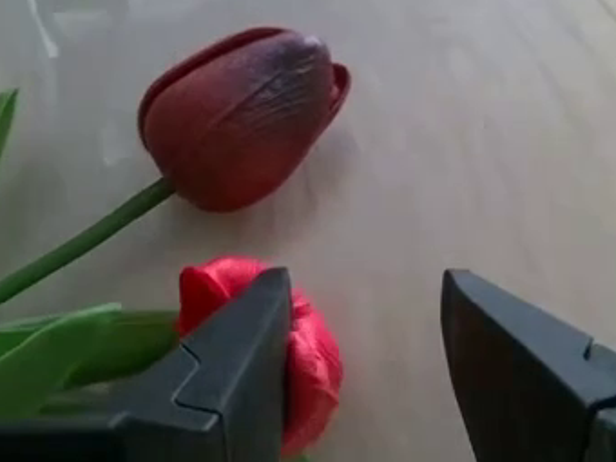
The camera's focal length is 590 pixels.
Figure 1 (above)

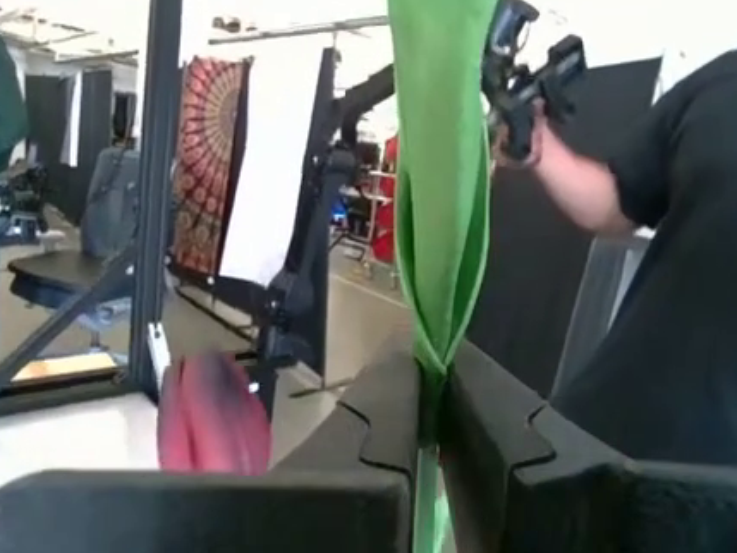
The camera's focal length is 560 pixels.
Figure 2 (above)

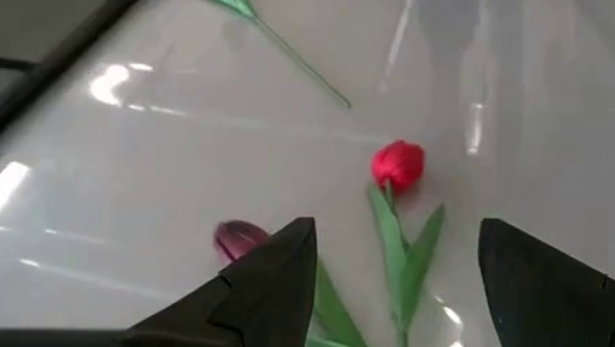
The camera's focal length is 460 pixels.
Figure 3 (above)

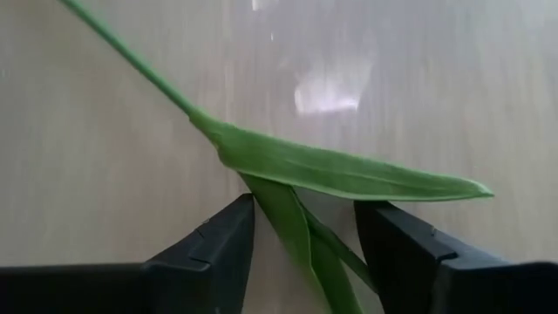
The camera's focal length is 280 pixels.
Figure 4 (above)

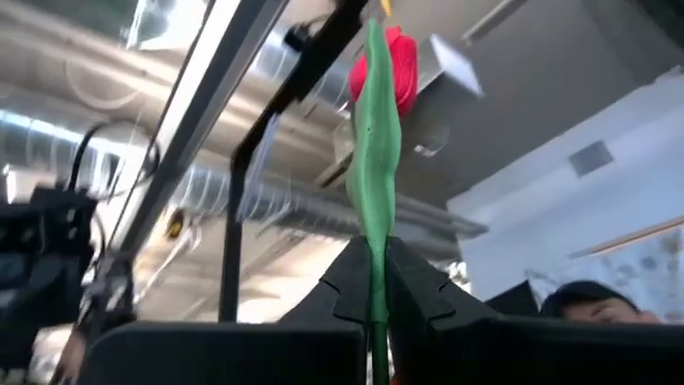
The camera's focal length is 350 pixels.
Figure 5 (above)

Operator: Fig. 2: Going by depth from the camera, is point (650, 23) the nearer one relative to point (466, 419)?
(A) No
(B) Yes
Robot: (A) No
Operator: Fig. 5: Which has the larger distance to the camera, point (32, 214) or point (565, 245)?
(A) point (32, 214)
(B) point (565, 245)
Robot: (B) point (565, 245)
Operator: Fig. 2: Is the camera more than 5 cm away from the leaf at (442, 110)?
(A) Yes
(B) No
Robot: (A) Yes
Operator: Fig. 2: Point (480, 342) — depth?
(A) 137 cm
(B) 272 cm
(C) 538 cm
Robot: (B) 272 cm
